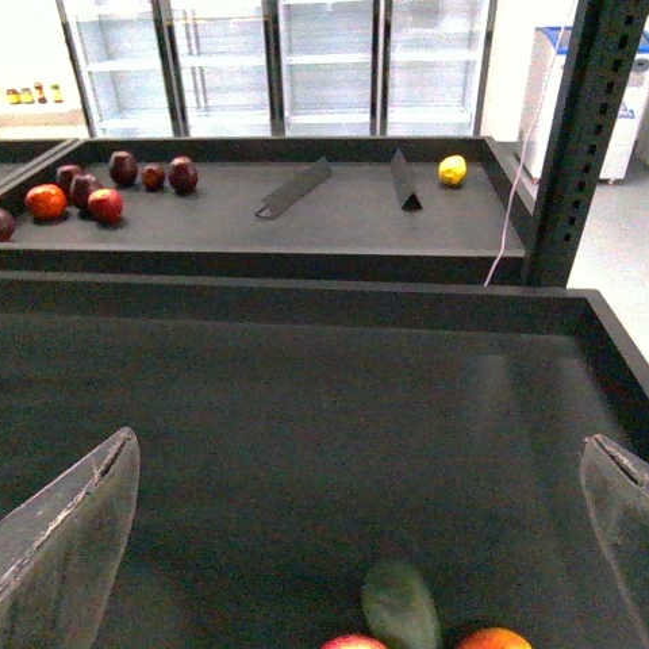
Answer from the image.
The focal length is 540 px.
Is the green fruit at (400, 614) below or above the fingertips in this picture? In the picture, the green fruit at (400, 614) is below the fingertips.
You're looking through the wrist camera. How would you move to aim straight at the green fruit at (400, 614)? Pointing the fingers straight at the green fruit at (400, 614) calls for a shift of 6 cm to the right and 34 cm down.
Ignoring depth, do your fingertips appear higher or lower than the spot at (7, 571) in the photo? The fingertips are higher in the photo.
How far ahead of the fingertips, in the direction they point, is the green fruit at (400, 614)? The approach depth from the fingertips to the green fruit at (400, 614) is about 18 cm.
